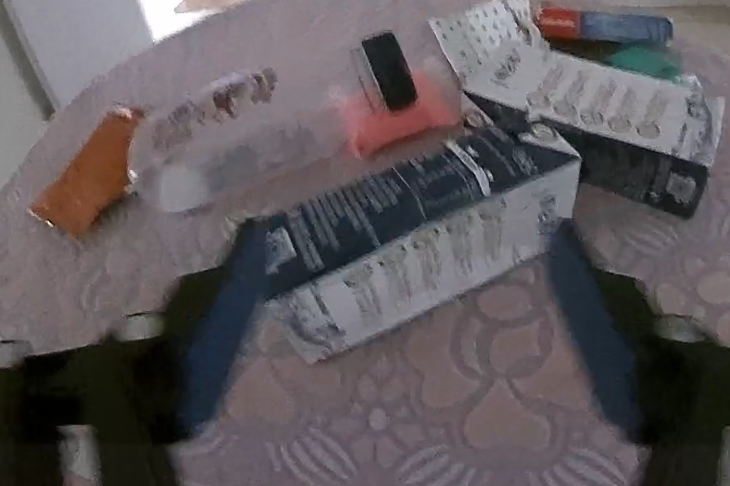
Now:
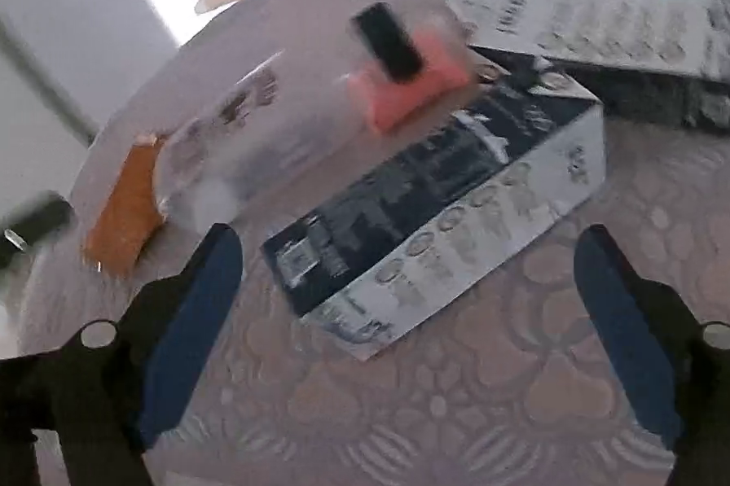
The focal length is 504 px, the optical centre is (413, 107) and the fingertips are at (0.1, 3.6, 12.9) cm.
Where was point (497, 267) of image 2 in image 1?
[454, 297]
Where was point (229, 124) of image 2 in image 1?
[220, 113]
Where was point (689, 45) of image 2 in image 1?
[665, 127]
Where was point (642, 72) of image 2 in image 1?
[619, 143]
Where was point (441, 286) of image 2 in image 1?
[400, 304]
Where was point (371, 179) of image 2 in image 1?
[355, 189]
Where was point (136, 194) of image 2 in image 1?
[104, 162]
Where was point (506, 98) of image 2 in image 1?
[496, 139]
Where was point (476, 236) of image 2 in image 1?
[442, 262]
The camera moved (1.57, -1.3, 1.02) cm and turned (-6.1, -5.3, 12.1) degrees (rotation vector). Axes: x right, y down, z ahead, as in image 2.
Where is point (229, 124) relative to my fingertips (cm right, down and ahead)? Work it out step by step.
Match in image 1: (220, 113)
Lens distortion: small
Without the rotation = (220, 113) rotated by (6.1, 5.3, -12.1) degrees = (271, 95)
Shift in x = 271 - 229 = 42 px
Pixels from centre = 271 - 413 = -142 px
Depth = (focal length * move right - pixels from centre * move ahead) / shift = (504 * 1.57 - (-142) * 1.02) / 42 = (791.28 - (-144.84)) / 42 = 936.12 / 42 = 22.3 cm
Right of the camera: about -8.6 cm
Down from the camera: about 0.8 cm
Offset = (right, down, depth) - fingertips = (-8.6, 0.8, 22.3) - (0.1, 3.6, 12.9) = (-8.7, -2.8, 9.4) cm
Between the fingers? no
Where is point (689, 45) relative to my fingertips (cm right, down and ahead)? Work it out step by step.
Match in image 1: (665, 127)
Lens distortion: too large to triangulate
Depth: about 18.9 cm
Right of the camera: about 11.7 cm
Down from the camera: about -2.6 cm
Offset = (right, down, depth) - fingertips = (11.7, -2.6, 18.9) - (0.1, 3.6, 12.9) = (11.6, -6.2, 6.0) cm
Between the fingers? no
